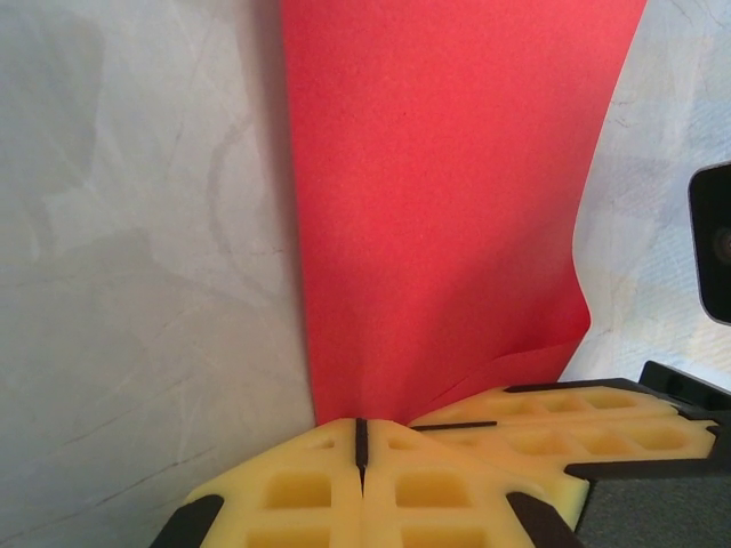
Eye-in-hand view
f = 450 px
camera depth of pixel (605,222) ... 0.147 m.
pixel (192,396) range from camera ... 0.068 m.
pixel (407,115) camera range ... 0.077 m.
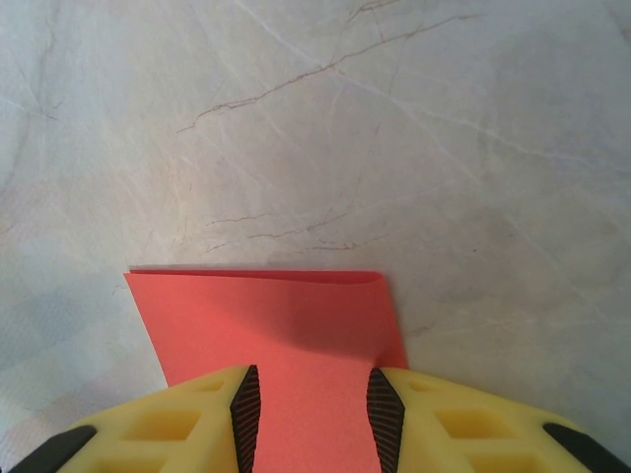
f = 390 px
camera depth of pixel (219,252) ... 0.107 m.
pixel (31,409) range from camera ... 0.239 m.
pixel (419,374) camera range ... 0.081 m.
